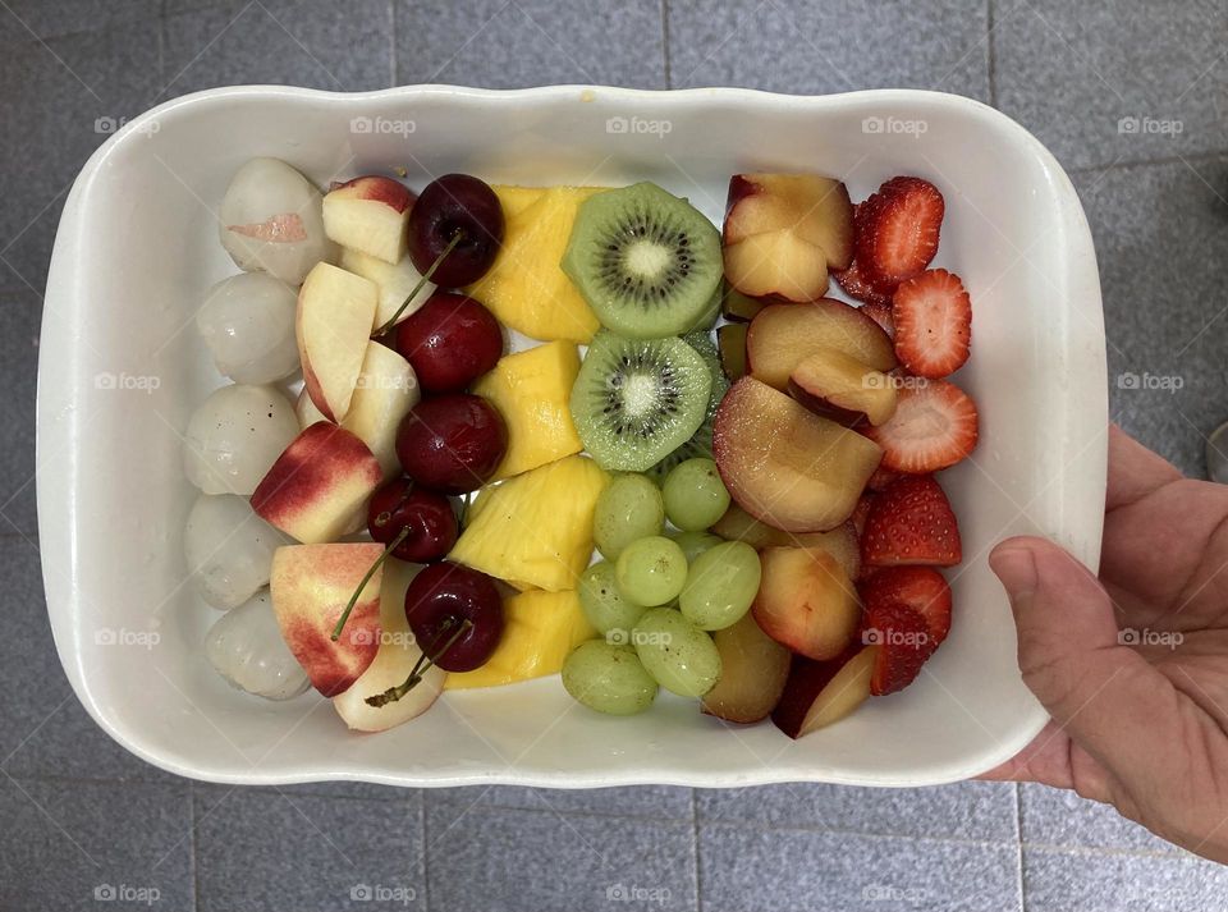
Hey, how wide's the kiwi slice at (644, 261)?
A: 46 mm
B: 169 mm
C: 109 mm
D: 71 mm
A: 46 mm
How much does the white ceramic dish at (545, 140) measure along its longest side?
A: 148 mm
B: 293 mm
B: 293 mm
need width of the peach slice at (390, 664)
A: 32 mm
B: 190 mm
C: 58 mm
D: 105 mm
A: 32 mm
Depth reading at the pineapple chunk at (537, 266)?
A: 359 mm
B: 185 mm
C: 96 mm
A: 359 mm
